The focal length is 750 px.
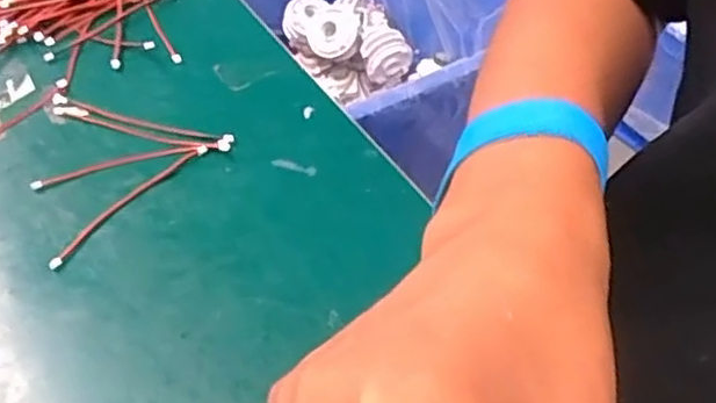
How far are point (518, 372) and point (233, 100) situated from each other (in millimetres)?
334

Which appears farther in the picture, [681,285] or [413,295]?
[681,285]

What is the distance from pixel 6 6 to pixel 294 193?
0.23 m

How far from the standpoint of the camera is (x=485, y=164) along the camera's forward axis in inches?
9.70

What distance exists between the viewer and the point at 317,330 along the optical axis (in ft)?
1.19

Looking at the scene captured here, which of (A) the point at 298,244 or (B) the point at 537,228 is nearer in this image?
(B) the point at 537,228

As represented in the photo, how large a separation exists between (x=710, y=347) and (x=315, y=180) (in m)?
0.23

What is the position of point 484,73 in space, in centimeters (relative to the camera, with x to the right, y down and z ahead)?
(5.2, -5.3, 30.9)

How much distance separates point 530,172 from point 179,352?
7.79 inches

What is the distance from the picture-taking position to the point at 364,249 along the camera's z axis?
393 mm

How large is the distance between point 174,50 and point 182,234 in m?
0.14

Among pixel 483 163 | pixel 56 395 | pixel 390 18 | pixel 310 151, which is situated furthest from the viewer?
pixel 390 18

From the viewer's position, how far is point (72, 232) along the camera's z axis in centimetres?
38.8

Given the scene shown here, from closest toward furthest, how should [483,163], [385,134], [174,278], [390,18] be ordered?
1. [483,163]
2. [174,278]
3. [385,134]
4. [390,18]

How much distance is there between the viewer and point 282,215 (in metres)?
0.41

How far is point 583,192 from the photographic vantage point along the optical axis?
217mm

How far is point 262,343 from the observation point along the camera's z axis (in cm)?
35.6

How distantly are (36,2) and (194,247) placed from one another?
0.22 meters

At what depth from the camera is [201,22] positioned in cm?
50.5

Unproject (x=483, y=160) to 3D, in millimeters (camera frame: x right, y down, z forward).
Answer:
(42, -14, 249)

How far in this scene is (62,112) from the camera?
17.28 inches

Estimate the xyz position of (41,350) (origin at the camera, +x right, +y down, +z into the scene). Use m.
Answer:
(-0.145, 0.068, 0.344)
